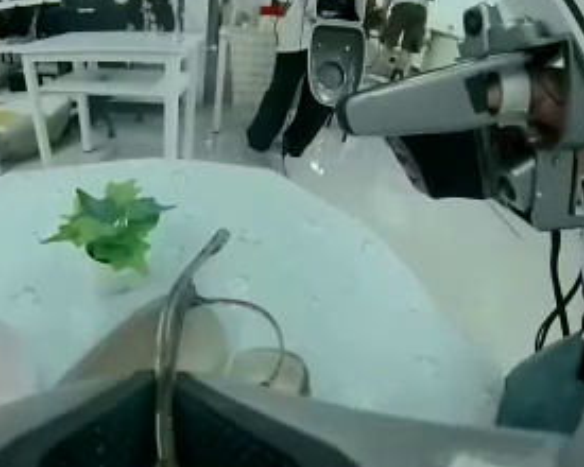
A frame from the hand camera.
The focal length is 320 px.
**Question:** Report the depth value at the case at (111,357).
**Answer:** Approx. 15.8 centimeters.

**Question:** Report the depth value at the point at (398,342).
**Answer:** Approx. 31.9 centimeters.

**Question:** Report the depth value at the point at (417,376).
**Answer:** Approx. 29.5 centimeters.

